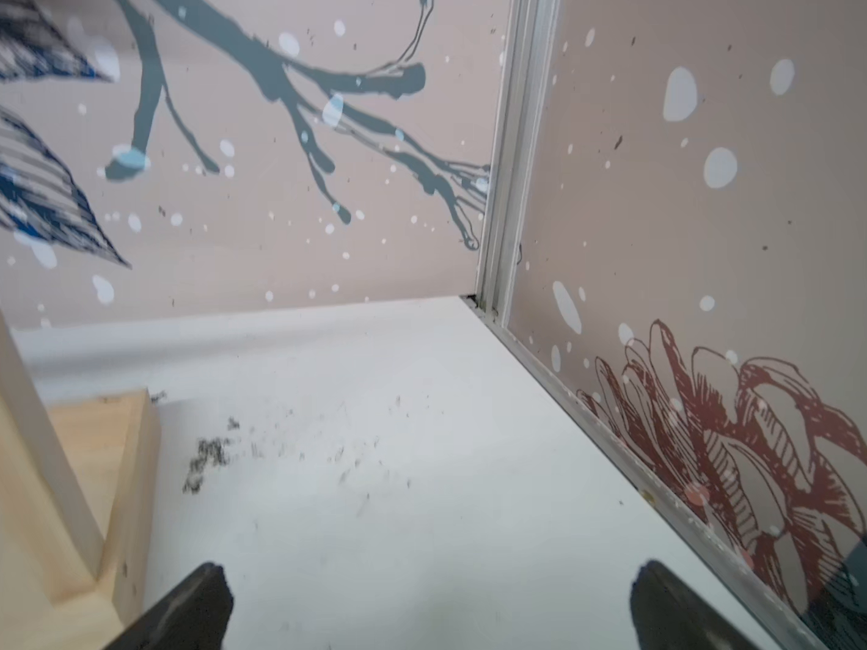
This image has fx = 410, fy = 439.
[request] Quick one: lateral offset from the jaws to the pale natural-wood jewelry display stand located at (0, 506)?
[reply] 149 millimeters left
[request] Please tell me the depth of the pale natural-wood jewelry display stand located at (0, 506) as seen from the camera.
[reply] 141 millimeters
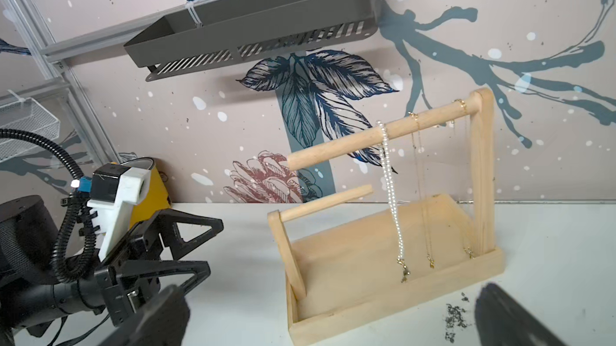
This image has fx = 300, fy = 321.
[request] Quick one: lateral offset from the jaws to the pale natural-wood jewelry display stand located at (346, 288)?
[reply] 21 millimeters right
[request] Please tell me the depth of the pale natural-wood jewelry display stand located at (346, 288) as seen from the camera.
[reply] 450 millimeters
